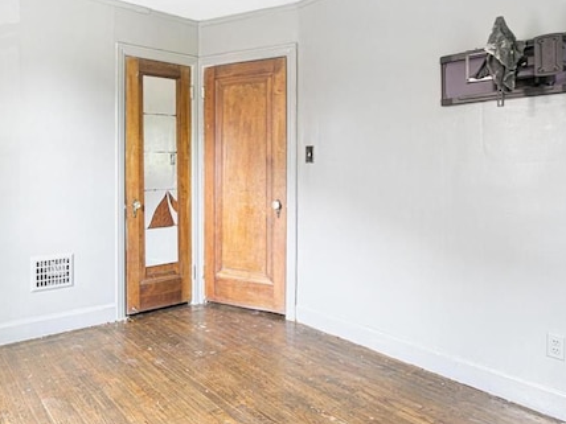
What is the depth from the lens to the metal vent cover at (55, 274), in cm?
359.0
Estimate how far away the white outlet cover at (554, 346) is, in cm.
240.8
